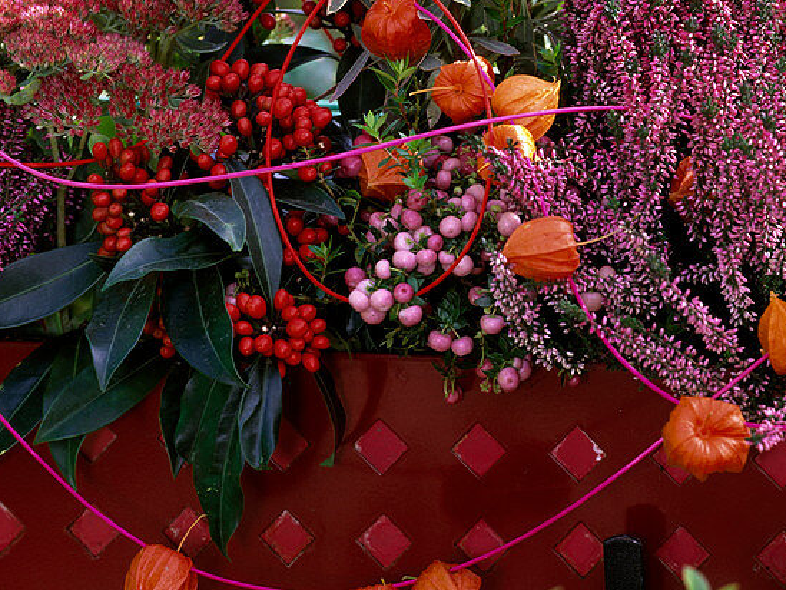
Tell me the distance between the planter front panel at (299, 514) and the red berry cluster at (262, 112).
Roughly 21.2 centimeters.
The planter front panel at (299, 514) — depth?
Roughly 99.4 centimeters.
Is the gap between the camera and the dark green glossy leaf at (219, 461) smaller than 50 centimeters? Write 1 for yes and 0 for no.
0
